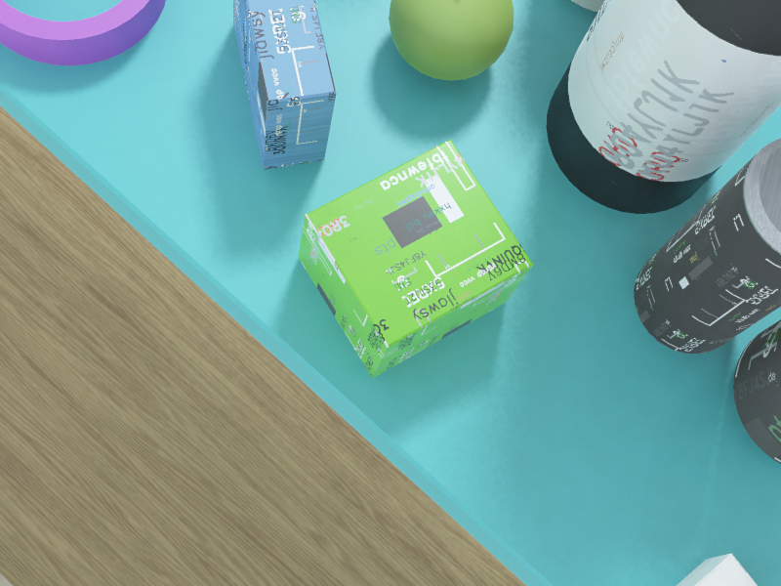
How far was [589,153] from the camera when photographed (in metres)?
0.538

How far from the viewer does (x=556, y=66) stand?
23.13 inches

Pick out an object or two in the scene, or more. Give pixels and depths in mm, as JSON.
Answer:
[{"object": "box", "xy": [411, 257], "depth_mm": 486}]

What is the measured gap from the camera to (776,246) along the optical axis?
42.5 cm

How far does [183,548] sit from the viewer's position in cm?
135.6

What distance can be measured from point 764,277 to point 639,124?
0.089 meters

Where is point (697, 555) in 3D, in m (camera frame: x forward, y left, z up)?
(0.519, -0.138, -0.118)

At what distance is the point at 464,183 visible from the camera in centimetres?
50.0

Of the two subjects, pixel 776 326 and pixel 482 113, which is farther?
pixel 482 113

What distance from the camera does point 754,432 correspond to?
528mm

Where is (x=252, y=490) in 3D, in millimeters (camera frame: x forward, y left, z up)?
(1387, 166, -237)

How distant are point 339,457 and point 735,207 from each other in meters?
1.021

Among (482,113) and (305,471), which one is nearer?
(482,113)

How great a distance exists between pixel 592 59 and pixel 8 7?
0.267 m

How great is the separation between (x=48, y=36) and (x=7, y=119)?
3.365 feet

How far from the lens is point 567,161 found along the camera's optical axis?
0.559 metres

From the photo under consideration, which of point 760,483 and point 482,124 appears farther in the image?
point 482,124

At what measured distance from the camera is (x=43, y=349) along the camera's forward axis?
4.617 ft
